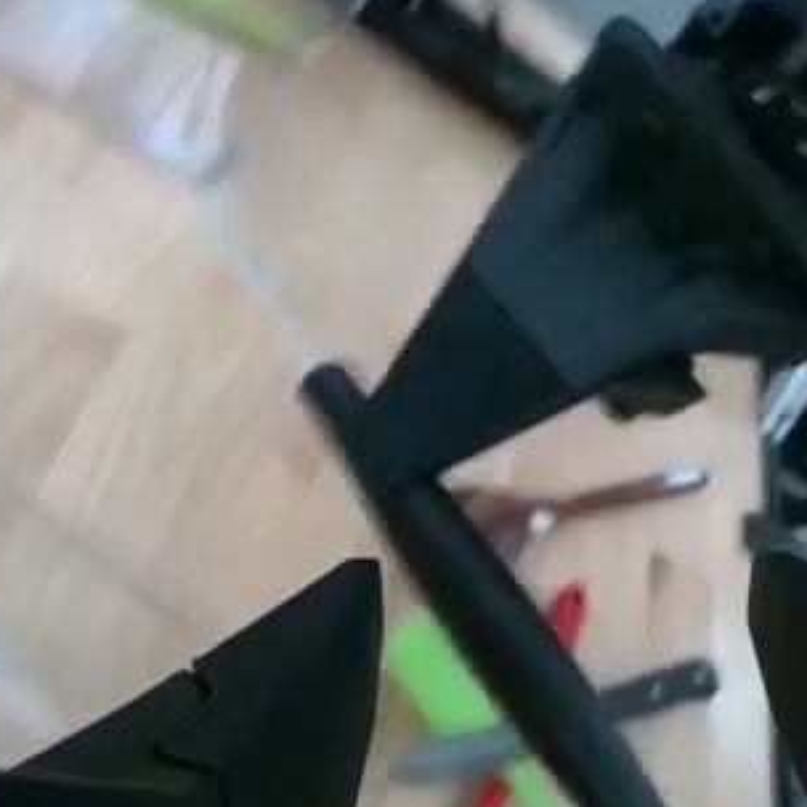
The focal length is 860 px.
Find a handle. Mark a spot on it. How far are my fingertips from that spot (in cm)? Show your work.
Where the fingertips would meet: at (559, 584), depth ≈ 11.0 cm
Handle: at (529, 672), depth ≈ 13.7 cm
Forward = object depth − fingertip depth = 13.7 − 11.0 = 2.7 cm
Right of the fingertips ≈ -0.2 cm
Down from the fingertips ≈ 1.9 cm
Total distance = √(forward² + right² + down²) = √(2.7² + (-0.2)² + 1.9²) = 3.3 cm
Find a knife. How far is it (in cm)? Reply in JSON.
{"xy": [468, 755], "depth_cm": 30.8}
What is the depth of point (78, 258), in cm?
33.5
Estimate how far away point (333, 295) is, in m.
0.403
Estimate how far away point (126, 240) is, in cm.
35.2
